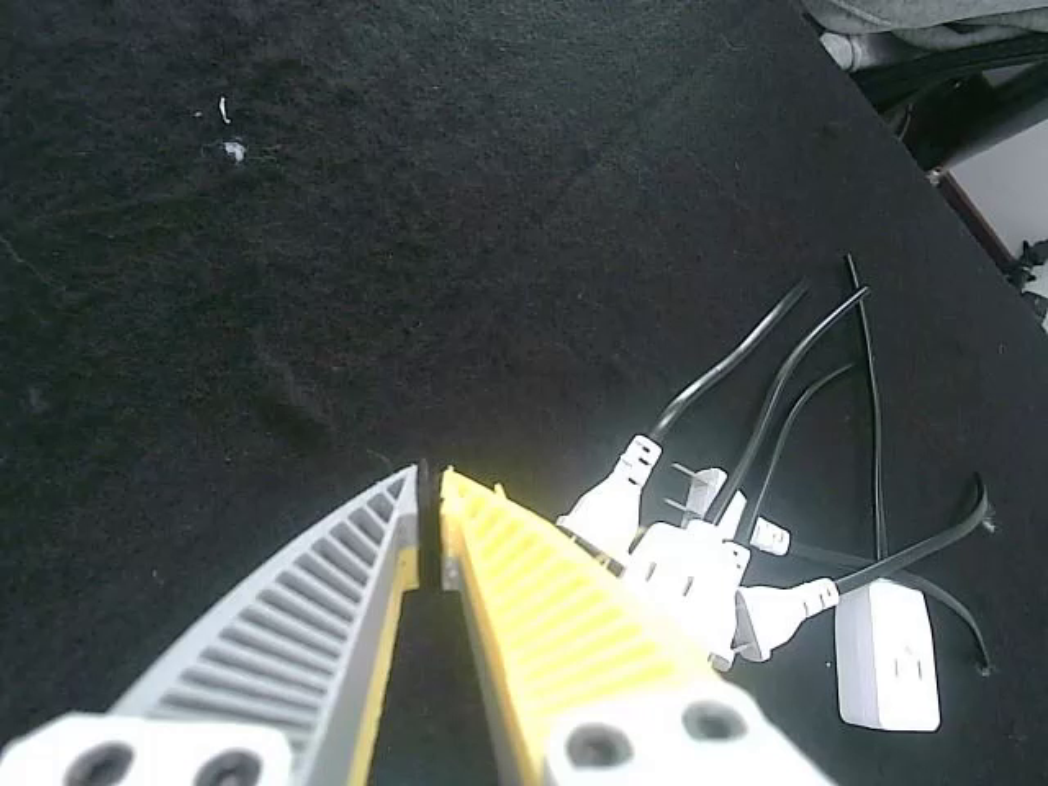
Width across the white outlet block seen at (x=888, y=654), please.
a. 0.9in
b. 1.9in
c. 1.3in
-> c.
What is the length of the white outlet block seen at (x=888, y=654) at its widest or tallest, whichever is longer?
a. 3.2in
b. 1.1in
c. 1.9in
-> c.
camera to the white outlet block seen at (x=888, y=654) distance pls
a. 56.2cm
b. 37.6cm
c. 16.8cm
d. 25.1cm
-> d.
